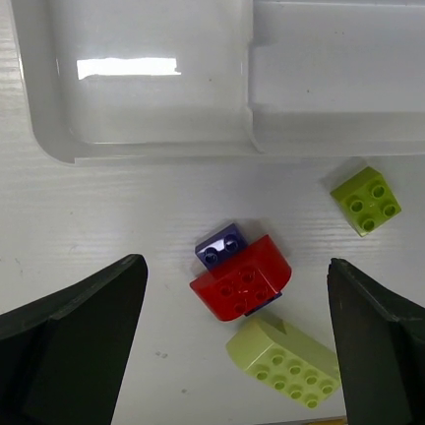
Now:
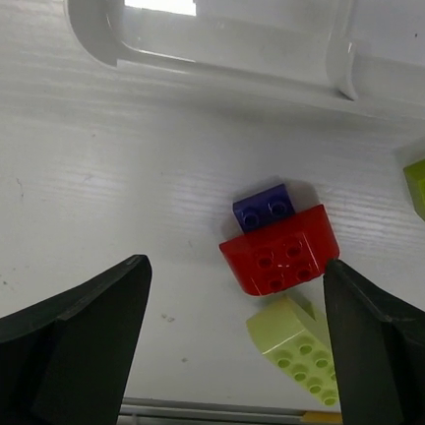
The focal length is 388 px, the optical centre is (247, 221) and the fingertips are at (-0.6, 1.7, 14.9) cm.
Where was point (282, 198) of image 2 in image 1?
[234, 235]
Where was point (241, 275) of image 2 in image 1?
[212, 306]
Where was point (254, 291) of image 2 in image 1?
[225, 317]
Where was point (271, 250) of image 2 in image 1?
[230, 280]
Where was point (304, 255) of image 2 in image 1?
[258, 280]
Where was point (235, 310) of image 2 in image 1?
[214, 337]
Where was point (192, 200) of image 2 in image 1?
[162, 250]
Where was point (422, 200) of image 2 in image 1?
[349, 216]
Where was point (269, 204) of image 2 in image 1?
[223, 242]
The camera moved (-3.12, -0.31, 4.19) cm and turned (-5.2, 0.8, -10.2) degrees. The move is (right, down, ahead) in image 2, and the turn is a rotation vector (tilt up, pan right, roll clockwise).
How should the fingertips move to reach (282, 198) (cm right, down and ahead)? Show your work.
Same point in image 1: (234, 235)
Lens distortion: small
With the camera's turn undone = (234, 235) rotated by (5.2, -0.8, 10.2) degrees = (229, 197)
Parallax in x = 229 - 282 = -53 px
Pixels from centre = 229 - 247 = -18 px
Depth = (focal length * move right - pixels from centre * move ahead) / parallax = (388 * (-3.12) - (-18) * 4.19) / (-53) = (-1210.56 - (-75.42)) / (-53) = -1135.14 / (-53) = 21.4 cm
Right of the camera = (x - centre x) * depth / focal length = (282 - 247) * 21.4 / 388 = 1.9 cm
Down from the camera = (y - centre y) * depth / focal length = (198 - 221) * 21.4 / 388 = -1.3 cm
From the fingertips = (right, down, depth) - fingertips = (1.9, -1.3, 21.4) - (-0.6, 1.7, 14.9) = (2.5, -3.0, 6.5) cm
Between the fingers? no
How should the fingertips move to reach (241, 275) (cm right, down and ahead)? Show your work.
Same point in image 1: (212, 306)
Lens distortion: small
With the camera's turn undone = (212, 306) rotated by (5.2, -0.8, 10.2) degrees = (196, 262)
Parallax in x = 196 - 241 = -45 px
Pixels from centre = 196 - 247 = -51 px
Depth = (focal length * move right - pixels from centre * move ahead) / parallax = (388 * (-3.12) - (-51) * 4.19) / (-45) = (-1210.56 - (-213.69)) / (-45) = -996.87 / (-45) = 22.2 cm
Right of the camera = (x - centre x) * depth / focal length = (241 - 247) * 22.2 / 388 = -0.3 cm
Down from the camera = (y - centre y) * depth / focal length = (275 - 221) * 22.2 / 388 = 3.1 cm
From the fingertips = (right, down, depth) - fingertips = (-0.3, 3.1, 22.2) - (-0.6, 1.7, 14.9) = (0.3, 1.4, 7.3) cm
Between the fingers? no
